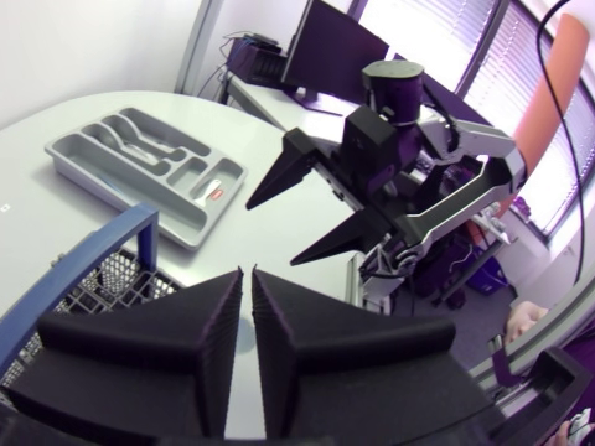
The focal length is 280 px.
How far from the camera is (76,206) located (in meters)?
0.371

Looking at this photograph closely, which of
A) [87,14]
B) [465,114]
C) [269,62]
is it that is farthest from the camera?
[465,114]

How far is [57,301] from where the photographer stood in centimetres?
10.5

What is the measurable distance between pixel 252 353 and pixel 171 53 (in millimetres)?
1242

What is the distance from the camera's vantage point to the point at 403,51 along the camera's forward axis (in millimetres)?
1998

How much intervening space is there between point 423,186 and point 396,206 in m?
0.153

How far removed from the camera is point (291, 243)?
1.853ft

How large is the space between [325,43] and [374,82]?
115.4 centimetres

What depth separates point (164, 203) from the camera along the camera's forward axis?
46.5 centimetres

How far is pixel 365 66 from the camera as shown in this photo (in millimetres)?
1416

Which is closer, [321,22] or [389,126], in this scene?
[389,126]

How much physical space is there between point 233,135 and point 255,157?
117 millimetres

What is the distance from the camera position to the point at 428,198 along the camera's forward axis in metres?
1.041

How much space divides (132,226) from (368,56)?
1.633 m

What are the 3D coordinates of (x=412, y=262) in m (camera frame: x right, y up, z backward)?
(0.197, -0.068, -0.449)

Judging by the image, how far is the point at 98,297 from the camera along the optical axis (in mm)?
197

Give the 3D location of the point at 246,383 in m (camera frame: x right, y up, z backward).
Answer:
(-0.058, -0.214, -0.324)

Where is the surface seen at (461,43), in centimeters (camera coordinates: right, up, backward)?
(159.3, 153.4, -184.8)

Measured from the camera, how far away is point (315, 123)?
1244mm

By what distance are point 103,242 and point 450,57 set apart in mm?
2801

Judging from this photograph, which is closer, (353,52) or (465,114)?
(353,52)

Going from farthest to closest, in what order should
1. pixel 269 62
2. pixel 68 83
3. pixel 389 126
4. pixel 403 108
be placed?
1. pixel 269 62
2. pixel 68 83
3. pixel 403 108
4. pixel 389 126

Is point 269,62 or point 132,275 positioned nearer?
point 132,275
